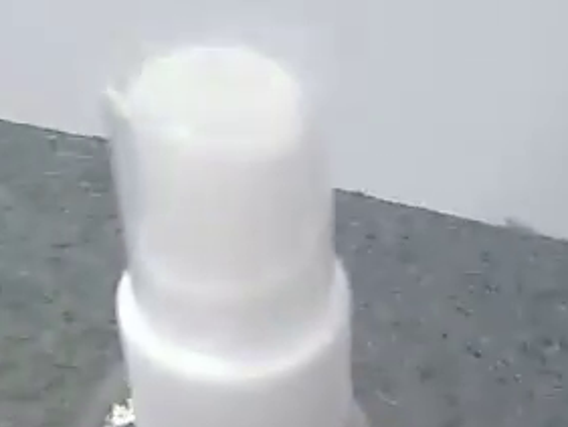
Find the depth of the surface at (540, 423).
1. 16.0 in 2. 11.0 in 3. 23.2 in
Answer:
1
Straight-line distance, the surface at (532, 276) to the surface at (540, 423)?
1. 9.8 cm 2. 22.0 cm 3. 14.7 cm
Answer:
1
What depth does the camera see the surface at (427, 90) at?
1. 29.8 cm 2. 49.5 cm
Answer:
2
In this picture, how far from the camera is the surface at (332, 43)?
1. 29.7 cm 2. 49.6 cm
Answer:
2
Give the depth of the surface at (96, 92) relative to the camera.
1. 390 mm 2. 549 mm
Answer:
2
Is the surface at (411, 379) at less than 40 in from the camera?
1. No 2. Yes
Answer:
2
